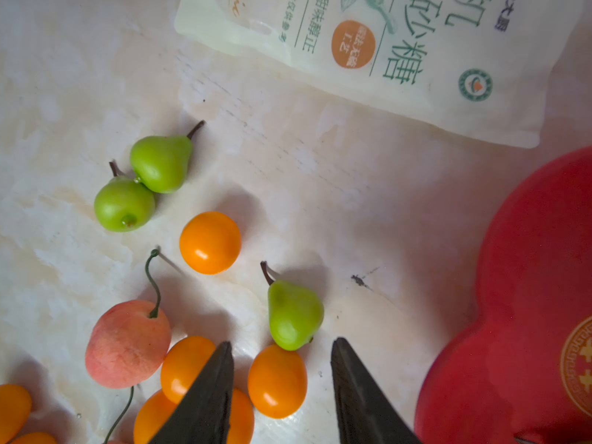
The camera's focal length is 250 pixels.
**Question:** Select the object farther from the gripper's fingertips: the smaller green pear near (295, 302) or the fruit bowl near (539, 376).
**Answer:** fruit bowl

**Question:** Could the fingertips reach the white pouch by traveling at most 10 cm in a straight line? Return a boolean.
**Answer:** False

